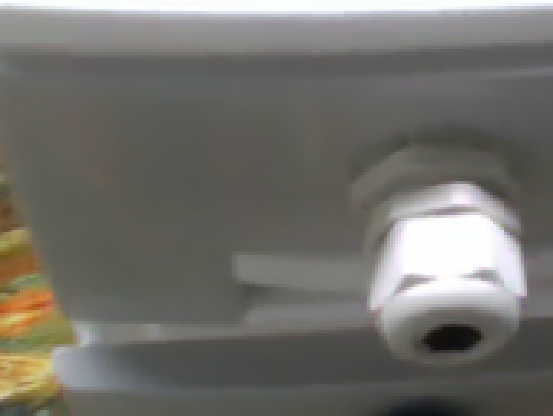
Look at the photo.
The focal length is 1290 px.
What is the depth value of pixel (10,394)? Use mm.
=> Close to 390 millimeters.
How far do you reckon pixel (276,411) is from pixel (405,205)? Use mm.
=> Best guess: 88 millimeters.
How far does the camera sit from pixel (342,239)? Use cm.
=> Roughly 25.3 centimeters from the viewpoint.
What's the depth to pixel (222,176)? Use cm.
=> Close to 23.8 centimeters.
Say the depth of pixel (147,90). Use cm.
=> Looks like 22.0 centimeters.
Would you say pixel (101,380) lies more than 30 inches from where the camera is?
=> no
